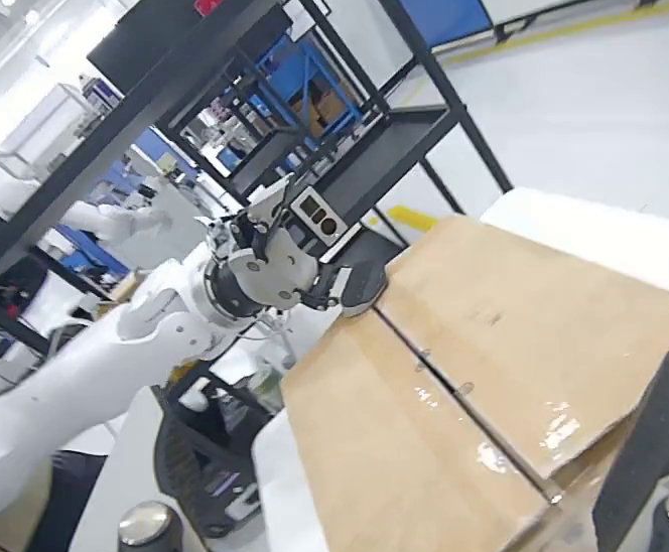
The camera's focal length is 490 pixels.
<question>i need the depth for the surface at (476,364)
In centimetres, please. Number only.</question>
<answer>28.3</answer>
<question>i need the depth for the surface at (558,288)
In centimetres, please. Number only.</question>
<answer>28.0</answer>
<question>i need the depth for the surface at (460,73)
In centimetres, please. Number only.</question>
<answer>397.8</answer>
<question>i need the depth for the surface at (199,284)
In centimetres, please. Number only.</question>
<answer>49.1</answer>
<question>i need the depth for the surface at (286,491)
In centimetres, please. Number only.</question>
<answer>62.3</answer>
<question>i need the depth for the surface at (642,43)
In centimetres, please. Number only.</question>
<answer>220.4</answer>
